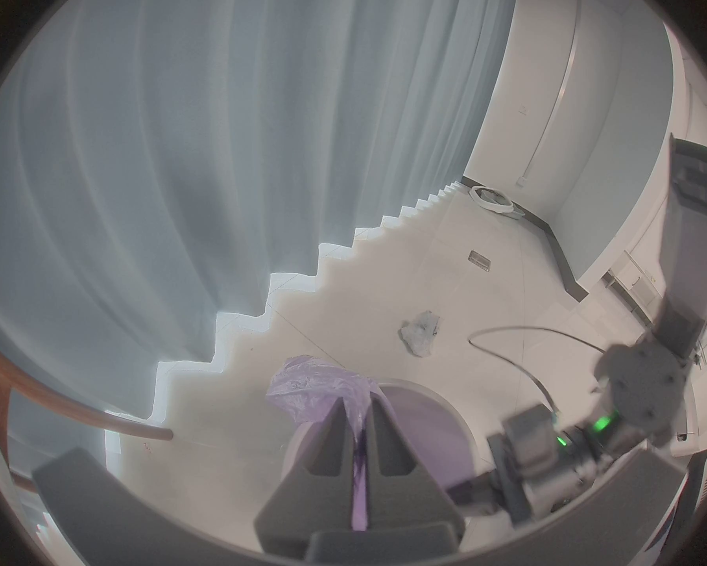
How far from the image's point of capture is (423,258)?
0.81 metres

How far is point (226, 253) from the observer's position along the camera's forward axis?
0.33 meters

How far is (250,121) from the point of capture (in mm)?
270

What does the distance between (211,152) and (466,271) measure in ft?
3.00

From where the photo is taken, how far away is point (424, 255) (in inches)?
32.74

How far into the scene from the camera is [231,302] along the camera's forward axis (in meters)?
0.43

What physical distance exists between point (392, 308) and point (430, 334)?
5.97 inches

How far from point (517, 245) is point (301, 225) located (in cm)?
139.6

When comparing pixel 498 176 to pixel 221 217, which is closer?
pixel 221 217

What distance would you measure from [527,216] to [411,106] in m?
1.89

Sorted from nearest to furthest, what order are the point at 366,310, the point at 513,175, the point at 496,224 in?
the point at 366,310 < the point at 496,224 < the point at 513,175

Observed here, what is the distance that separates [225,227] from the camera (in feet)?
0.95

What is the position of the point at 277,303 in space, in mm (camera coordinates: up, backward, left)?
(-57, -560, 217)

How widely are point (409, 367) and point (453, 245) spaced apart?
2.276 ft

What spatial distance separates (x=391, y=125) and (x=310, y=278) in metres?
0.55

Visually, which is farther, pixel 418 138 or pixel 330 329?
pixel 418 138

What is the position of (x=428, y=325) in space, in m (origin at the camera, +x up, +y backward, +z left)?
(-0.108, -0.501, -0.193)

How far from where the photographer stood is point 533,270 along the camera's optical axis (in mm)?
957

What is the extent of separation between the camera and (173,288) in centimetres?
27.0

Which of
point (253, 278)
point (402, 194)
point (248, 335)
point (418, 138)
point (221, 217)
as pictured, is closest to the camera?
point (221, 217)

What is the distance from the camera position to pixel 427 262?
2.626 ft

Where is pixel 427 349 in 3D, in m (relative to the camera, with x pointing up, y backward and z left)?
(-0.171, -0.495, -0.192)

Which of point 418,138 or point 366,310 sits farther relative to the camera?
point 418,138
